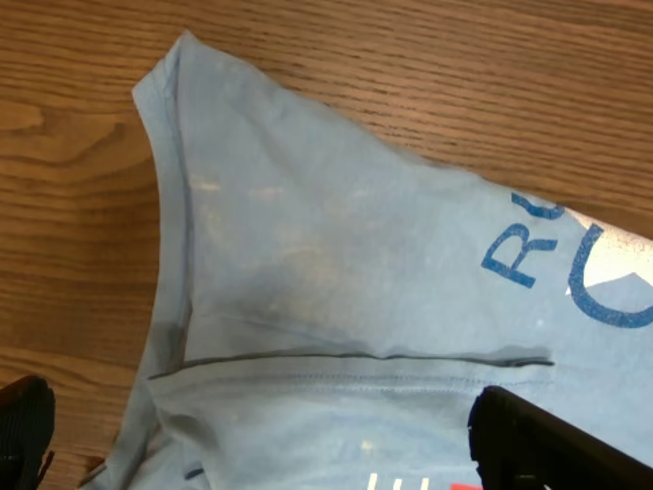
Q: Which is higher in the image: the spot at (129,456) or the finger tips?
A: the finger tips
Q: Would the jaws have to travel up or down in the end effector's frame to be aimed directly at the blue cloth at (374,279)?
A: down
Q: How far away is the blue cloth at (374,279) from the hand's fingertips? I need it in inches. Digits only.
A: 5.2
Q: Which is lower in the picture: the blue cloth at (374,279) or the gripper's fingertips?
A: the gripper's fingertips
